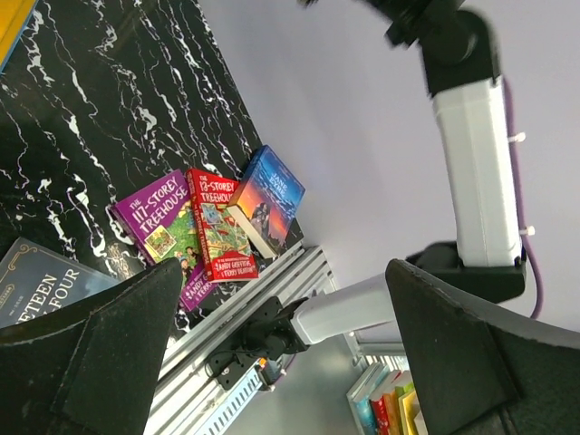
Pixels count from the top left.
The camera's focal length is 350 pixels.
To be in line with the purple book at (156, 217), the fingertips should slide 0.209 meters left.
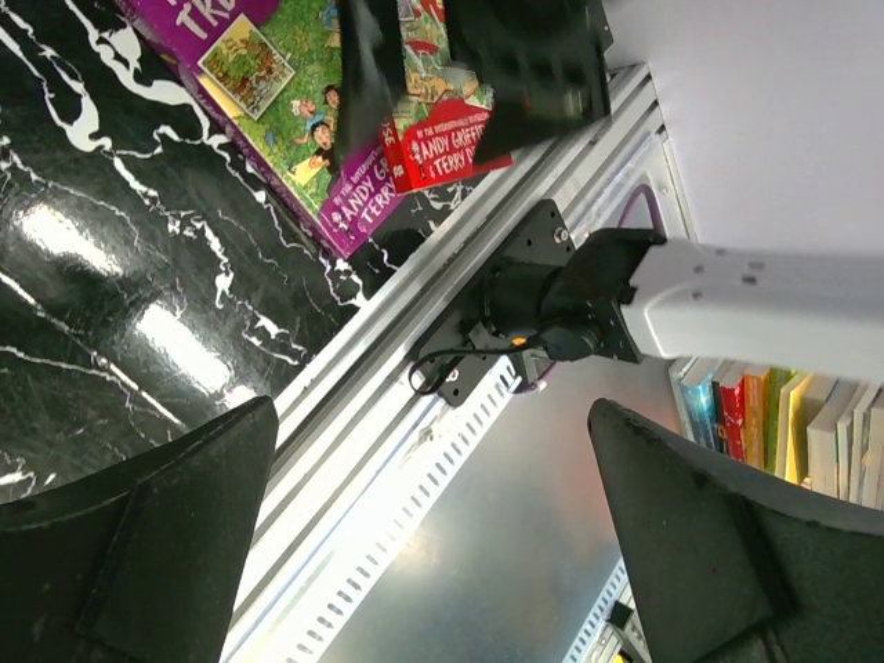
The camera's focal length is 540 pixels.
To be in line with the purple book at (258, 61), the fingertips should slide 0.100 meters left.
